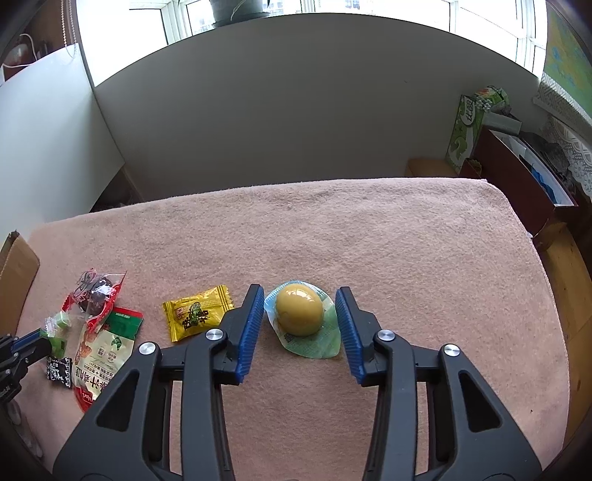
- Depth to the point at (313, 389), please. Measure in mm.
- around 97 mm
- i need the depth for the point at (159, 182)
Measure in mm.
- around 695 mm
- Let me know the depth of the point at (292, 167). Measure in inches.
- around 26.4 in
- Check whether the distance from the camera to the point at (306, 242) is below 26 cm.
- yep
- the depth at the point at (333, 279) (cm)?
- around 13.7 cm
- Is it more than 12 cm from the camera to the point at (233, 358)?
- nope
